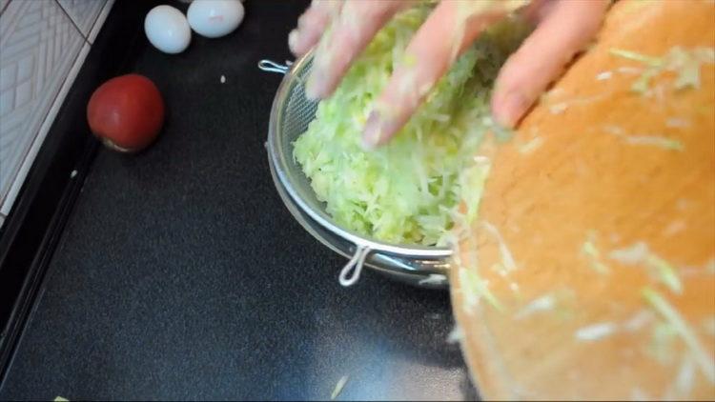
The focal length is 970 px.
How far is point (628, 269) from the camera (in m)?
0.540
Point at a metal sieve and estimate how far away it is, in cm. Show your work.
Position in the image: (314, 210)
Endpoints: (258, 63), (418, 286)
Size in the image = √((418 - 258)² + (286 - 63)²) = 274 px
True size ≈ 20.5 cm
Depth = focal length · true size / size in the image = 970 · 20.5 / 274 = 72.6 cm
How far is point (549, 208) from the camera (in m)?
0.566
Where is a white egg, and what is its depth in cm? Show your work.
Position in the image: (168, 30)
Endpoints: (151, 10), (185, 49)
Size in the image = √((185 - 151)² + (49 - 10)²) = 52 px
True size ≈ 5.1 cm
Depth = focal length · true size / size in the image = 970 · 5.1 / 52 = 95.1 cm
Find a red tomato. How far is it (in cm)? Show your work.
Position in the image: (126, 112)
Endpoints: (102, 141), (152, 82)
Size in the image = √((152 - 102)² + (141 - 82)²) = 77 px
True size ≈ 7.0 cm
Depth = focal length · true size / size in the image = 970 · 7.0 / 77 = 88.2 cm
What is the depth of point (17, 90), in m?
0.860
